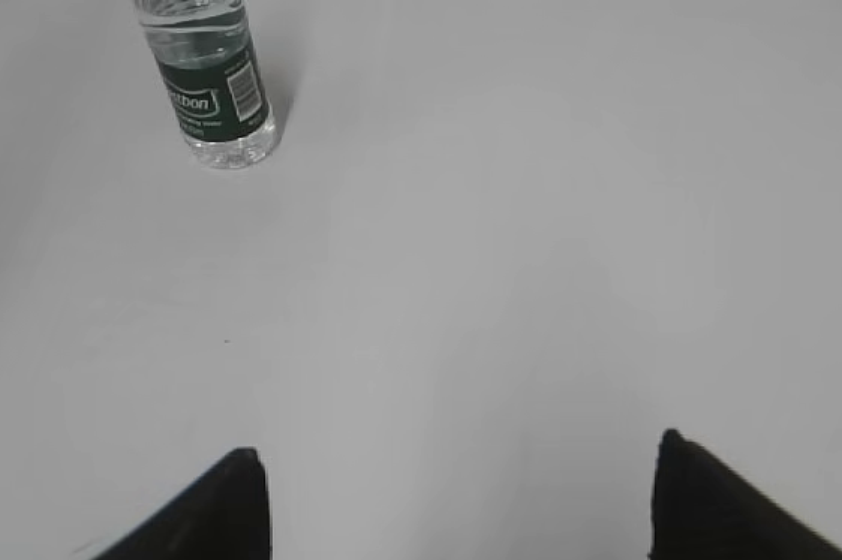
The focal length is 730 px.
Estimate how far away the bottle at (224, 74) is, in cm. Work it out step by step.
Actual span ~ 5.6 cm
Edge pixels: (166, 90), (258, 65)
Apparent span = sqrt((258 - 166)**2 + (90 - 65)**2) = 95 px
Distance from the camera = focal length * actual span / apparent span = 730 * 5.6 / 95 = 43.0 cm
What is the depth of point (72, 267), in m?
0.43
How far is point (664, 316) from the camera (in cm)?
40.8
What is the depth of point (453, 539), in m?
0.34
